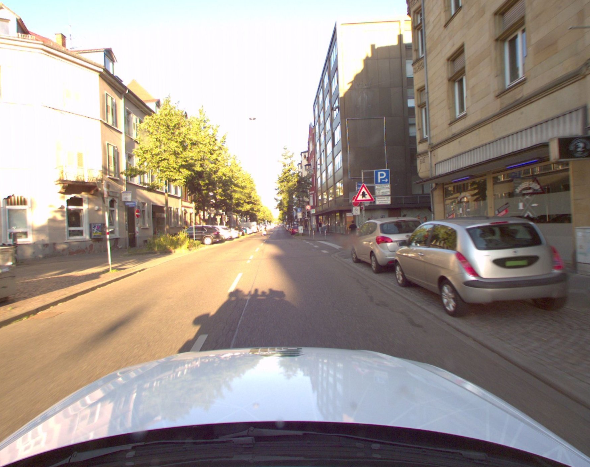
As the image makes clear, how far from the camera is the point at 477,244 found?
5078mm

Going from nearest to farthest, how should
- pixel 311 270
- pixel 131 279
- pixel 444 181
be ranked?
1. pixel 131 279
2. pixel 311 270
3. pixel 444 181

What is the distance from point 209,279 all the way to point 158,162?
15.4 m

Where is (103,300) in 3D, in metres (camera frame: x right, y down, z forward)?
(-4.21, 1.44, 6.84)

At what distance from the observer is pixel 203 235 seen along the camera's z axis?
28824 mm

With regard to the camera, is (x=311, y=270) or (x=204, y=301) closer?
(x=204, y=301)

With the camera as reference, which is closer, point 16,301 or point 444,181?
point 16,301

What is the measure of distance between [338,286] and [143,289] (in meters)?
4.84

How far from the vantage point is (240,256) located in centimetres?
1580

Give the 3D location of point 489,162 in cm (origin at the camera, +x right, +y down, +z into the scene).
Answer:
(553, -202, 964)

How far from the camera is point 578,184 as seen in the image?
8094 millimetres

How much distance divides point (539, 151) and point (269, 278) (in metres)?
7.55

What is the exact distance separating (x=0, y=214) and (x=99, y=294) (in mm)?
16922

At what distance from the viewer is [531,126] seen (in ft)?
30.3

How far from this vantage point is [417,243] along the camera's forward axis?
23.2 ft

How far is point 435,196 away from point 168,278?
466 inches

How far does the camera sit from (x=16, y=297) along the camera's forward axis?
6685mm

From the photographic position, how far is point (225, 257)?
1579 cm

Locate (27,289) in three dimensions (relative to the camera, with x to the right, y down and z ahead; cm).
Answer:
(-677, 139, 774)

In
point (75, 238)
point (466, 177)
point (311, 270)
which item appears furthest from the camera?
point (75, 238)

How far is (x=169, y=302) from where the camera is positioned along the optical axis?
652 centimetres

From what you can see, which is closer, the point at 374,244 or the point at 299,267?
the point at 374,244

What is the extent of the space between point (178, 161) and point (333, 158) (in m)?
23.5
